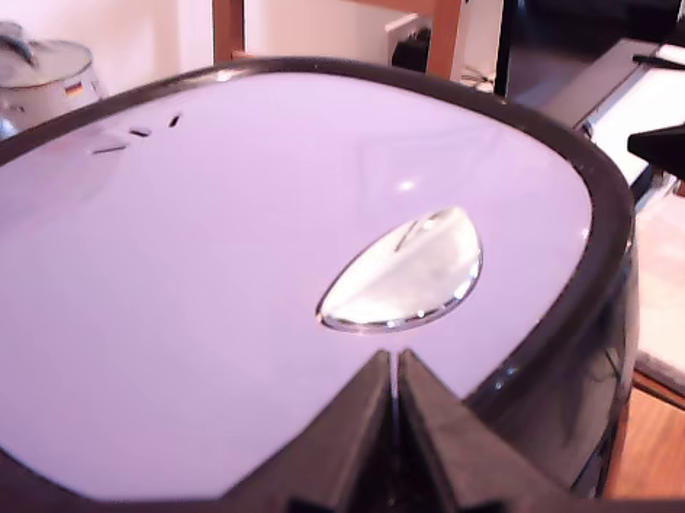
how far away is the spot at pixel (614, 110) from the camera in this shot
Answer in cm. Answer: 147.4
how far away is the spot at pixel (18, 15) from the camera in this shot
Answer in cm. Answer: 70.8
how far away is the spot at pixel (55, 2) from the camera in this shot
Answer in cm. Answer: 73.4
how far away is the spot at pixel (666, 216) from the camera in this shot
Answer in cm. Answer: 101.1
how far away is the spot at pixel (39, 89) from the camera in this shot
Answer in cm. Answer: 52.2
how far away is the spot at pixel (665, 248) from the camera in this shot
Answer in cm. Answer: 95.1
